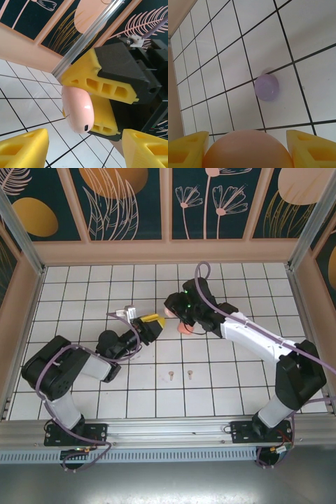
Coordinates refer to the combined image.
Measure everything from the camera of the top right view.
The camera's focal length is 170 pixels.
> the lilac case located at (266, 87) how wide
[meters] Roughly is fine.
0.05 m
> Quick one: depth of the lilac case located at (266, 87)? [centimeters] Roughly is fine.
30 cm
